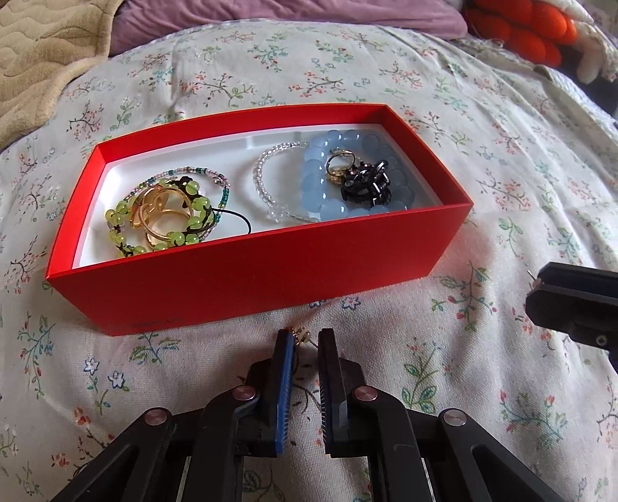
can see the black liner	N
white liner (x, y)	(231, 154)
